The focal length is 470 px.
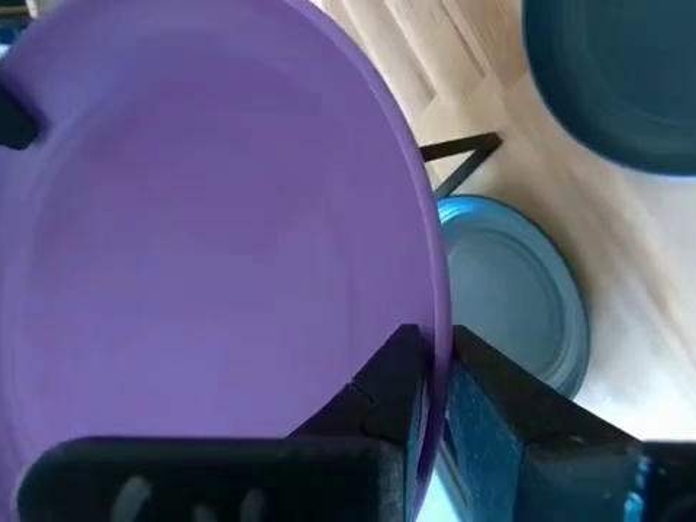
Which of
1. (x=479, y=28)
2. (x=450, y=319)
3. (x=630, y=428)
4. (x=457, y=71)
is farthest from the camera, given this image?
(x=457, y=71)

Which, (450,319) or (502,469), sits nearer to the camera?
(502,469)

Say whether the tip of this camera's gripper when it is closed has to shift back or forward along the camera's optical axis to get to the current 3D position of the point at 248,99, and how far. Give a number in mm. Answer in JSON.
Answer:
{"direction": "forward", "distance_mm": 33}

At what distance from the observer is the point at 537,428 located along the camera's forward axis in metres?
0.059

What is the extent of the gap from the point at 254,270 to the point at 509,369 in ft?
0.300

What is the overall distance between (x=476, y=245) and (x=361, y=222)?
285mm

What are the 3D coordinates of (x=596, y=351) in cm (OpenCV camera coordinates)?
(17.9, 6.5, 32.1)

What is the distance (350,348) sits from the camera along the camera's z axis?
131mm

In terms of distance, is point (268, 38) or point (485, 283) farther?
point (485, 283)

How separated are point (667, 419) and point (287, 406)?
0.280 metres

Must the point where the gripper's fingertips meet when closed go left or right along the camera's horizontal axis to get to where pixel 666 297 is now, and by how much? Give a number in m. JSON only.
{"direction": "right", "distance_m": 0.178}

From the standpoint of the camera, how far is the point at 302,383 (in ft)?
0.461

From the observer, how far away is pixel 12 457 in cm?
17.5

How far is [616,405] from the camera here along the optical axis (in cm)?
31.8

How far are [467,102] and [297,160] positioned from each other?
0.273 m

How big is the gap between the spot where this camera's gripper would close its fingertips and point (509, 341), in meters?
0.299

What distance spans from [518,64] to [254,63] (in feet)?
0.829

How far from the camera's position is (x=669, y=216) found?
26.4 centimetres

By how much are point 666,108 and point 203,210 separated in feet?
0.816

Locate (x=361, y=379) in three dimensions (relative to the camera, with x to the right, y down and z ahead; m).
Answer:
(0.002, 0.019, 0.076)

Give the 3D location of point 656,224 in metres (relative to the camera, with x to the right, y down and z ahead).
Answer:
(0.189, -0.023, 0.270)

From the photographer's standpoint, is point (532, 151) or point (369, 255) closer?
point (369, 255)

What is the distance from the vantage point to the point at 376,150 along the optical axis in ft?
0.376

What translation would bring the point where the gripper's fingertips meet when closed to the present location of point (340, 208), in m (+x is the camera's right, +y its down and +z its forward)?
(-0.023, -0.034, 0.021)

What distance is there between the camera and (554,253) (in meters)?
0.314

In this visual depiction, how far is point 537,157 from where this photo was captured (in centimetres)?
32.8

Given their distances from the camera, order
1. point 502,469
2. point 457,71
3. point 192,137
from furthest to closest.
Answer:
1. point 457,71
2. point 192,137
3. point 502,469
